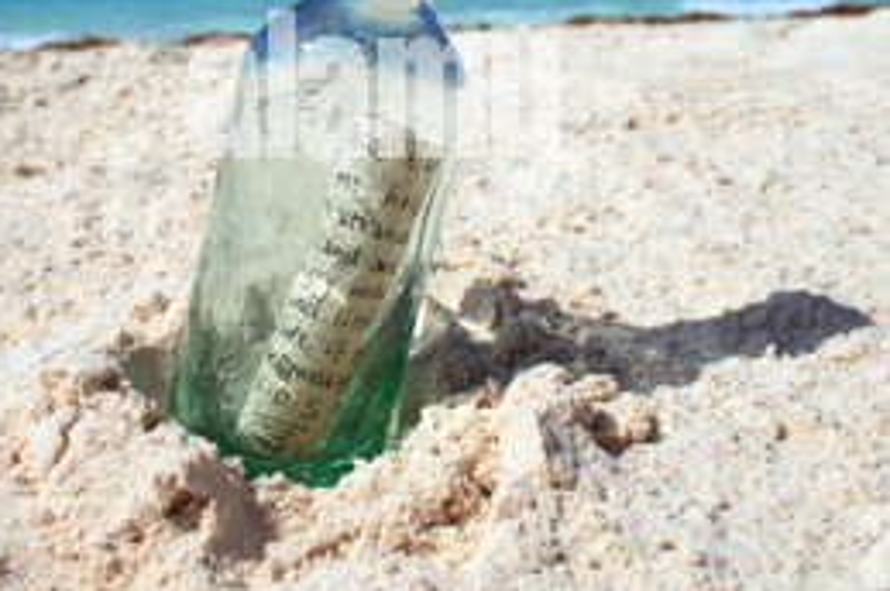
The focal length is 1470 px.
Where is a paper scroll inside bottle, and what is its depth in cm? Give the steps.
Position in the image: (338, 290)
Edges: (269, 455), (403, 132)
Apparent size = √((403 − 269)² + (455 − 132)²) = 350 px
Actual size ≈ 8.4 cm
Distance = focal length × actual size ÷ apparent size = 1470 × 8.4 ÷ 350 = 35.3 cm
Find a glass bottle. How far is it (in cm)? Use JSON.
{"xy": [335, 159], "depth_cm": 36.0}
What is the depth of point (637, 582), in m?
0.294
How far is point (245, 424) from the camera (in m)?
0.359
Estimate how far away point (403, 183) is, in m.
0.348
